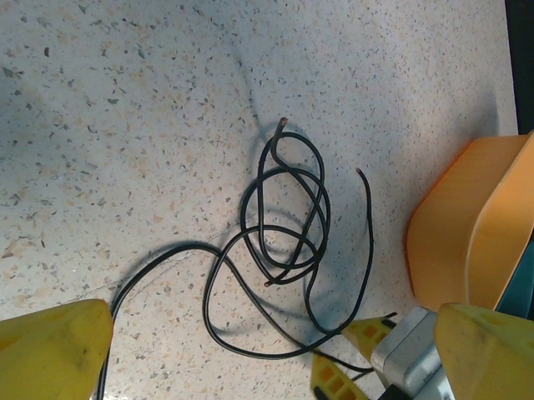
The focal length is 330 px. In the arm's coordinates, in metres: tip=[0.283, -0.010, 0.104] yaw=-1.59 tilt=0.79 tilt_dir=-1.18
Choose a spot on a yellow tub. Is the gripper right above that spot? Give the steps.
Yellow tub: pixel (470, 229)
Going straight down, the gripper lands at: (145, 242)
Gap right in the image ≈ 0.259 m
Gap up in the image ≈ -0.029 m (as if seen from straight overhead; perspective puts the point's pixel above the landing spot)
Image right, in the arm's axes = (cos(yaw), sin(yaw)) = (cos(-1.59), sin(-1.59)) = (-0.019, -1.000)
Image up, in the arm's axes = (-sin(yaw), cos(yaw)) = (1.000, -0.019)
Move = gap right × image right + gap up × image up = 0.259 × (-0.019, -1.000) + (-0.029) × (1.000, -0.019) = (-0.034, -0.258) m
Target = tip + move = (0.283, -0.010) + (-0.034, -0.258) = (0.249, -0.268) m
Length of the move = √((-0.034)² + (-0.258)²) = 0.260 m
Lined up (within 0.02 m)? 0.260 ≥ 0.02, so no
